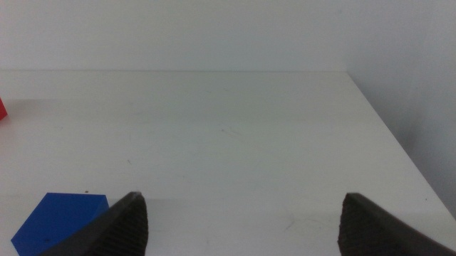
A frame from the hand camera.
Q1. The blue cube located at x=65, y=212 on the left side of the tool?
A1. Yes

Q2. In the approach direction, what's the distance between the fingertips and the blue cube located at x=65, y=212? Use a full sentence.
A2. The forward distance from the fingertips along the tool axis to the blue cube located at x=65, y=212 is 11.0 centimeters.

